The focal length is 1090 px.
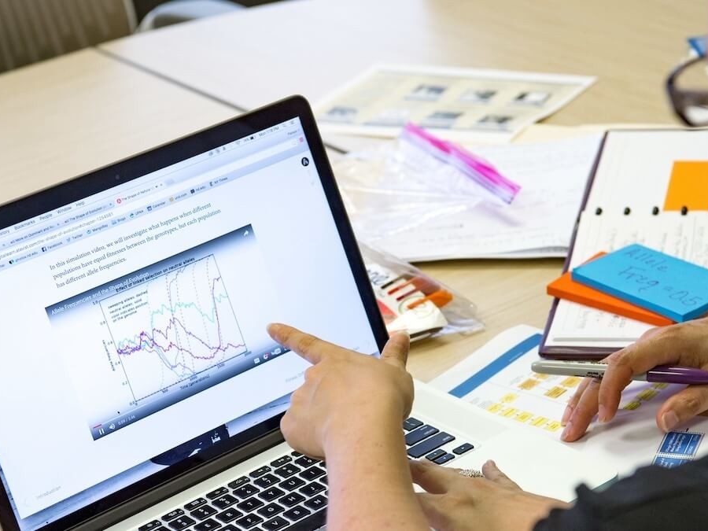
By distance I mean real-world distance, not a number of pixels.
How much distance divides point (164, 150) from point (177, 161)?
0.05 feet

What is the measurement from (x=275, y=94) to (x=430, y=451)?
100cm

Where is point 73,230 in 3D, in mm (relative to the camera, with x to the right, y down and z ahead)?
(-229, -28, 892)

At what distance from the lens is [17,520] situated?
846mm

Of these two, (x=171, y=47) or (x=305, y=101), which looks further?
(x=171, y=47)

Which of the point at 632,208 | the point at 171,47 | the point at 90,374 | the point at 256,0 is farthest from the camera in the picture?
the point at 256,0

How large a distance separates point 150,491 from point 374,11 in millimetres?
1424

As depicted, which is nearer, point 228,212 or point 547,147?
point 228,212

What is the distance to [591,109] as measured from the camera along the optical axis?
1.61 metres

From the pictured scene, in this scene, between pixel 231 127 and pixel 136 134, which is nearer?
pixel 231 127

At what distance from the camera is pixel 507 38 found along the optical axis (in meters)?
1.91

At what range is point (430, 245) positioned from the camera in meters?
1.30

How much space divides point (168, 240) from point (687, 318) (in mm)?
497

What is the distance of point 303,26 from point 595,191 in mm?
948

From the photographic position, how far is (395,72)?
6.00ft

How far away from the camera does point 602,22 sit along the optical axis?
1924mm

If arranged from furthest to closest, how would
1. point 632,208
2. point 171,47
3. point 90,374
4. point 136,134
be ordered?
point 171,47 > point 136,134 > point 632,208 > point 90,374

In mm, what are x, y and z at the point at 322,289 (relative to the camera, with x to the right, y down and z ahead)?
(-28, 21, 978)

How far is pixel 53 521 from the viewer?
2.81ft

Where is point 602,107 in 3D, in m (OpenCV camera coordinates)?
(0.37, -0.23, 1.61)

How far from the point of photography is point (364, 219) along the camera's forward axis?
1.38 m

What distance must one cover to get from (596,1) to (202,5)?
2.90 ft

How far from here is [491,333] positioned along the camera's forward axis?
113cm
